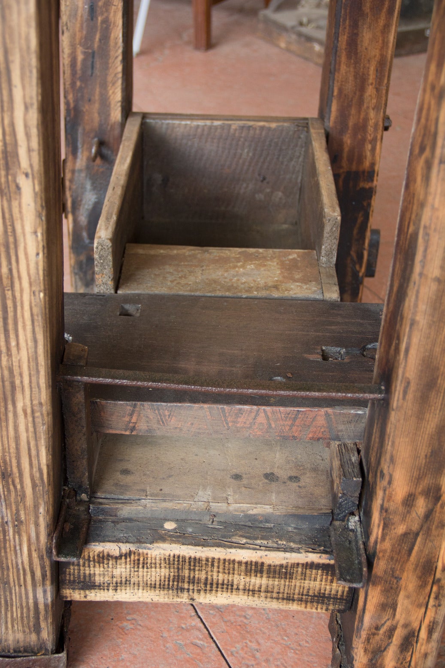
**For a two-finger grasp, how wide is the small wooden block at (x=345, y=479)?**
0.04m

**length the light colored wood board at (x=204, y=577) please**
0.40m

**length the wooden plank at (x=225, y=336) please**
0.44m

